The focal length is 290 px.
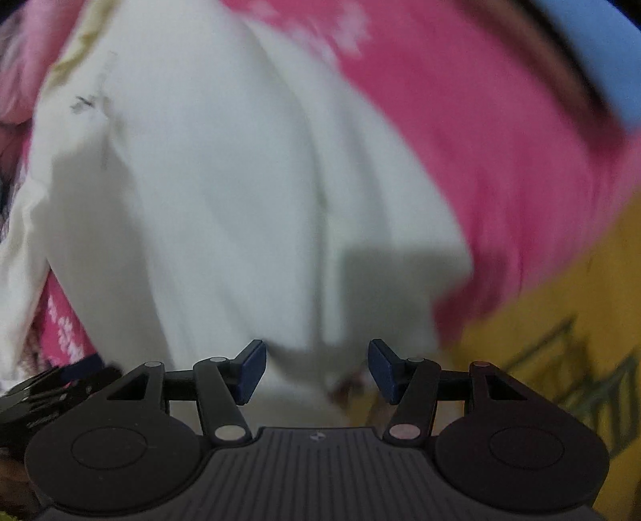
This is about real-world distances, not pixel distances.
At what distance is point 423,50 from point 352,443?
208 mm

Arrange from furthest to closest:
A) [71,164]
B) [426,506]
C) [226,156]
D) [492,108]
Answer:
[71,164]
[226,156]
[492,108]
[426,506]

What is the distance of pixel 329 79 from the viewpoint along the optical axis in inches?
6.31

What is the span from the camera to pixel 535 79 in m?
0.125

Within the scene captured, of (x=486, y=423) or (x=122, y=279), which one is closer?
(x=486, y=423)

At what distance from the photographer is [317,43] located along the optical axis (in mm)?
162

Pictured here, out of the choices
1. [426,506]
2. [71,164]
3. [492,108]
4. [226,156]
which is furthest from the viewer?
[71,164]

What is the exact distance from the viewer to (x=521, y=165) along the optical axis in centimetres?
14.1

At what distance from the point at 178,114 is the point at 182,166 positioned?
46 mm

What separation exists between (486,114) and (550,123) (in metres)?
0.049

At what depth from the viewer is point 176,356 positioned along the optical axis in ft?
0.742

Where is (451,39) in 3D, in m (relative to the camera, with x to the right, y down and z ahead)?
(0.089, -0.151, 0.137)

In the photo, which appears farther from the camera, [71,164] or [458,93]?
[71,164]

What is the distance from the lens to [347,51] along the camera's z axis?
0.157 m

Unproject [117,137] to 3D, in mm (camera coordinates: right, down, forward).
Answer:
(-195, -129, 221)

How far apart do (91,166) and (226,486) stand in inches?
13.12

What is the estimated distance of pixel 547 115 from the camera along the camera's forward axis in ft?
0.422

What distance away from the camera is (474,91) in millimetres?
141

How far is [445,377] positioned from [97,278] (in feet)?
1.034

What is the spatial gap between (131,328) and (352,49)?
0.971 ft

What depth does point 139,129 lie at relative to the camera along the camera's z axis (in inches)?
8.27

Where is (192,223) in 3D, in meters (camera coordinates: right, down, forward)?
(-0.091, -0.034, 0.205)
